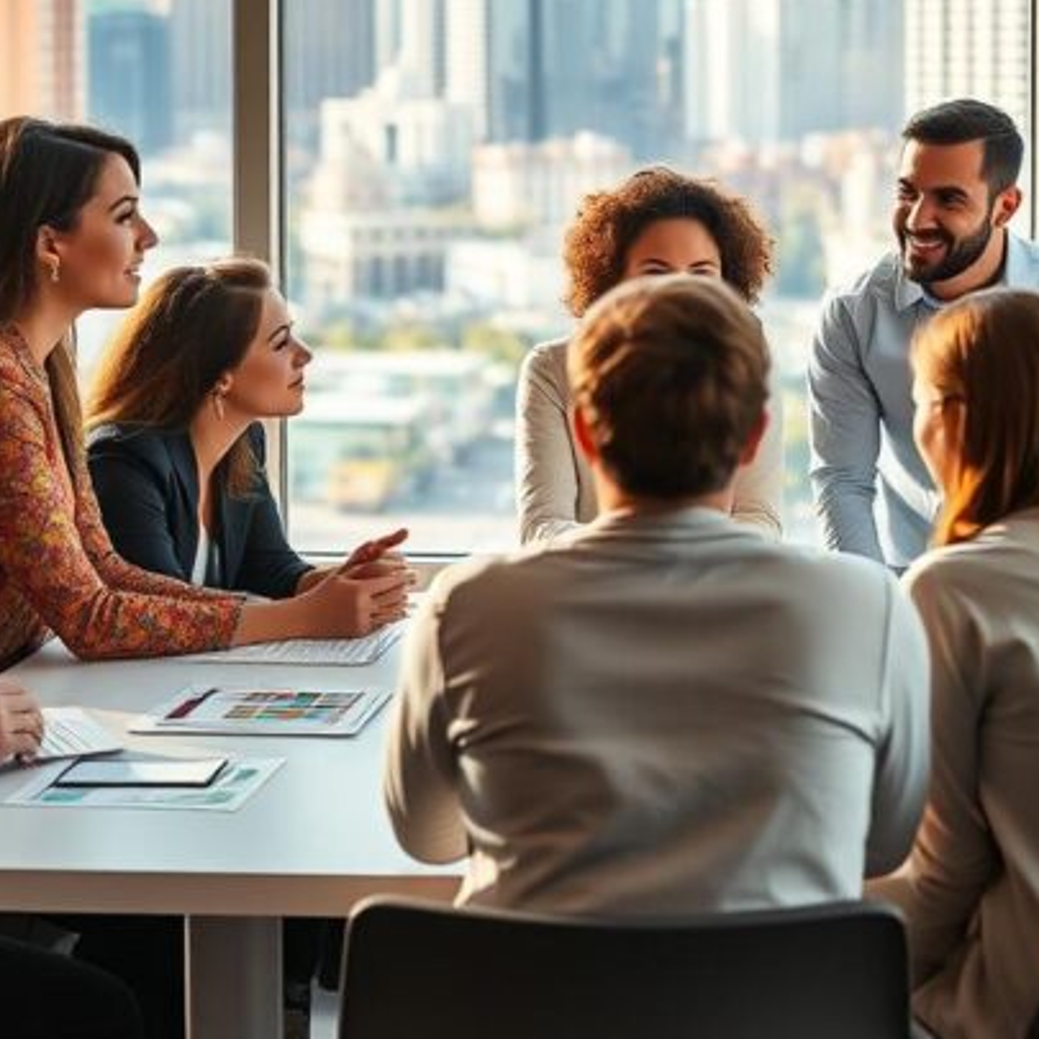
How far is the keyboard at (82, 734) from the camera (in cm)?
270.1
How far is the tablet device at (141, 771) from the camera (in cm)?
259.2
